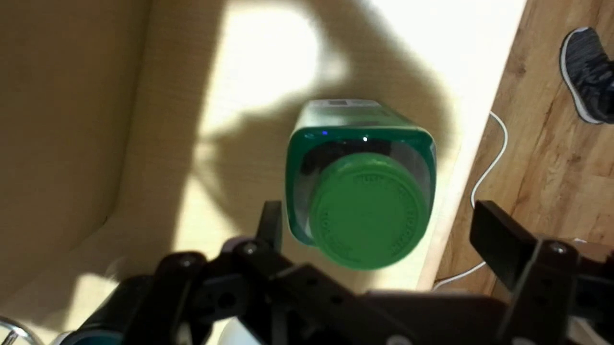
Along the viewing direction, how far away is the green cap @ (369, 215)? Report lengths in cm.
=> approx. 16.5 cm
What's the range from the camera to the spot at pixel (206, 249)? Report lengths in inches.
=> approx. 15.1 in
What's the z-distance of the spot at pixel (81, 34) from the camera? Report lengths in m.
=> approx. 0.213 m
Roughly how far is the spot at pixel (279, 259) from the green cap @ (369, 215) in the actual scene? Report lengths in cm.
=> approx. 6.8 cm
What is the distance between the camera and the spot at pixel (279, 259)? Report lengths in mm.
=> approx. 109 mm
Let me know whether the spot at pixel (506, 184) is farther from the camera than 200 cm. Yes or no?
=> no
